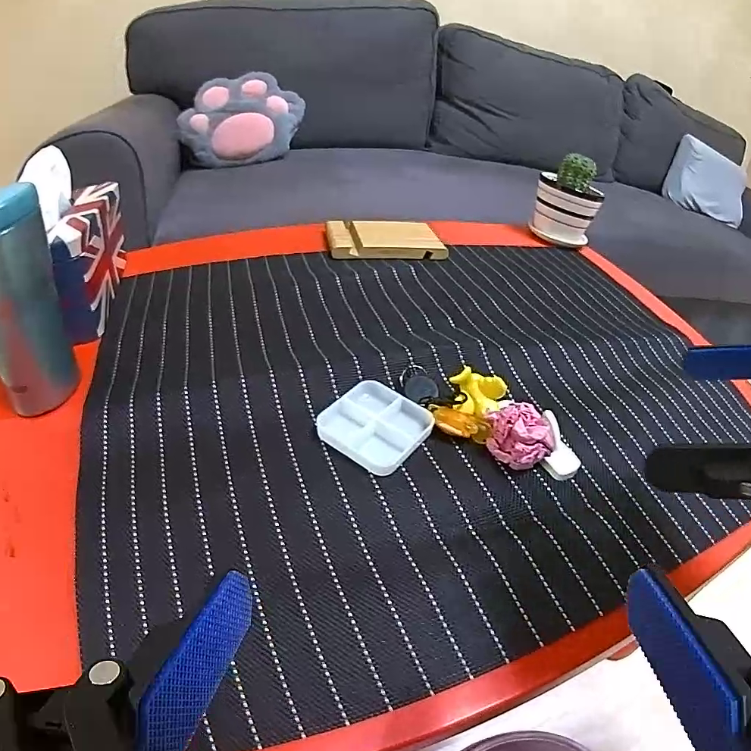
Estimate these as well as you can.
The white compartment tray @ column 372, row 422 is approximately 0.058 meters in width.
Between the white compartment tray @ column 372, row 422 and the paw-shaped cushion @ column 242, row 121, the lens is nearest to the white compartment tray.
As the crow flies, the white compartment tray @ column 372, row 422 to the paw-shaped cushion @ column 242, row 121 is 0.884 meters.
